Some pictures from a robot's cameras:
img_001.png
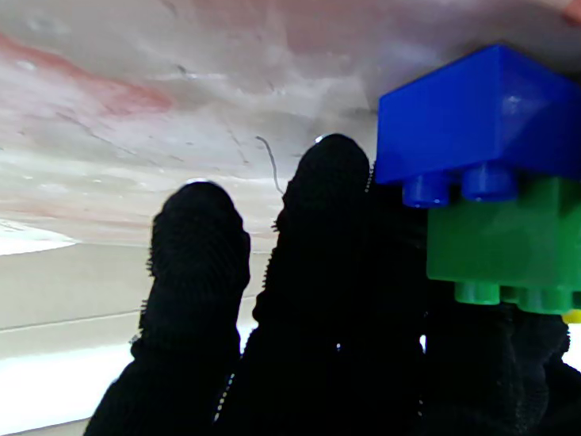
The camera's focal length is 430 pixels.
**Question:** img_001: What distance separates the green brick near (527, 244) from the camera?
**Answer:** 7.4 cm.

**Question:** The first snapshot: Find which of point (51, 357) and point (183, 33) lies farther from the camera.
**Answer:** Point (51, 357).

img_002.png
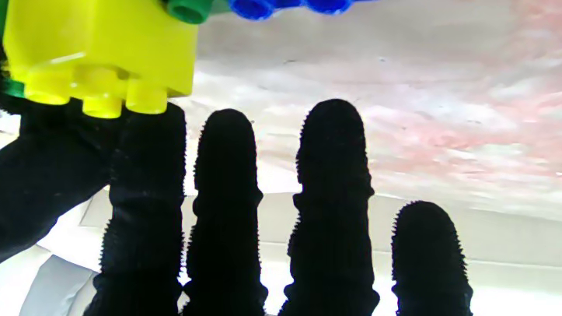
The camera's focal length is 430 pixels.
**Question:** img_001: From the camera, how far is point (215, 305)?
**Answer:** 10.3 cm.

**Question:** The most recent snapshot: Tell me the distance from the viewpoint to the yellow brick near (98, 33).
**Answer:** 7.8 cm.

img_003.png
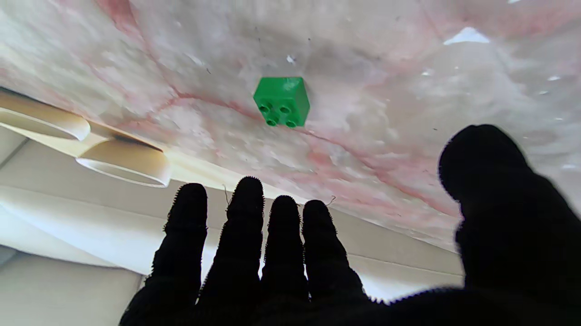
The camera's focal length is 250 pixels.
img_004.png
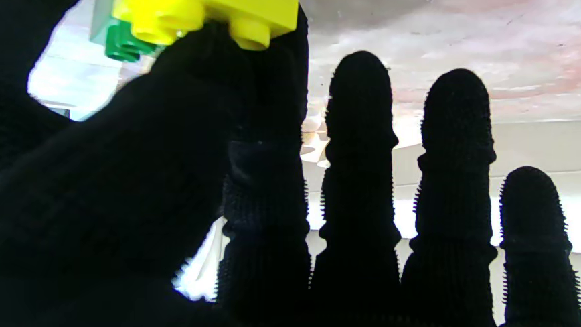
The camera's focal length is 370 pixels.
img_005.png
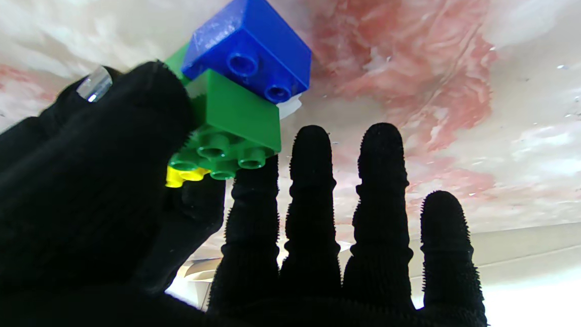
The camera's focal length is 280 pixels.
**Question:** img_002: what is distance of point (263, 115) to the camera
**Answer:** 25.1 cm.

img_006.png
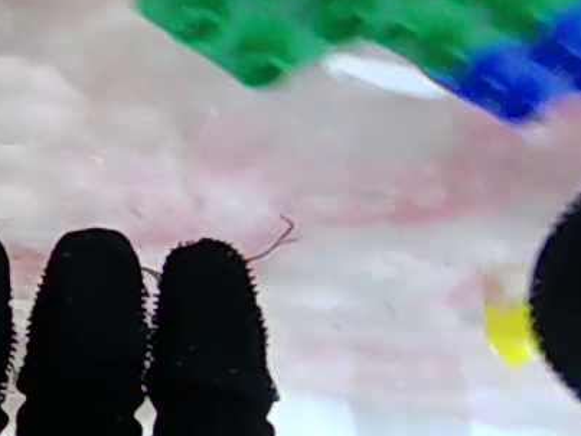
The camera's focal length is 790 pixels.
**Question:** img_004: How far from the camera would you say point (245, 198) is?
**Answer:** 12.4 cm.

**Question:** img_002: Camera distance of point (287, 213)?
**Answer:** 49.0 cm.

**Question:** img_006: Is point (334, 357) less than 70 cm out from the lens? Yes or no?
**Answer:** Yes.

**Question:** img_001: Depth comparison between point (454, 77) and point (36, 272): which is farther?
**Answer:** Point (36, 272).

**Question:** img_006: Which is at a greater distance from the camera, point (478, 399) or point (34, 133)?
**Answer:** Point (478, 399).

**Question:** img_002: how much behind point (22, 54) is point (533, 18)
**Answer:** 3.7 cm.

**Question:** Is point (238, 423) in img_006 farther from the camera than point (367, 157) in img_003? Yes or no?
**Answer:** No.

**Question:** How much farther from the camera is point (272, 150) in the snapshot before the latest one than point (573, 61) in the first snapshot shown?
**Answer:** 3.7 cm.

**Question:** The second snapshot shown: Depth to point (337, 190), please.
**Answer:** 13.6 cm.

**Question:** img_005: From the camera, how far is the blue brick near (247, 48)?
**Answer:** 8.7 cm.

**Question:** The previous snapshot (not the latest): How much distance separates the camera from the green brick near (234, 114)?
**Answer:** 9.2 cm.

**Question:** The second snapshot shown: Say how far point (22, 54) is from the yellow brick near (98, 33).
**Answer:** 2.2 cm.

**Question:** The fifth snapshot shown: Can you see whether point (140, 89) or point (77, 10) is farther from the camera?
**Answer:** Point (77, 10).

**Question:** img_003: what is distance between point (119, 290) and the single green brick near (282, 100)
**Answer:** 30.2 cm.

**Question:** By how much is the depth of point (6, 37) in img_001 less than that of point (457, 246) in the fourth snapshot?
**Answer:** 2.6 cm.

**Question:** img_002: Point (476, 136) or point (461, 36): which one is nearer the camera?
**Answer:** Point (461, 36).

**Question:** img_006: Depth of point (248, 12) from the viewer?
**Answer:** 14.1 cm.

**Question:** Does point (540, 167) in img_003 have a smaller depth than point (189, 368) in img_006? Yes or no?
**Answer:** No.

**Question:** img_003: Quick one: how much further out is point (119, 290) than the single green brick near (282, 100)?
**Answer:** 12.4 cm.

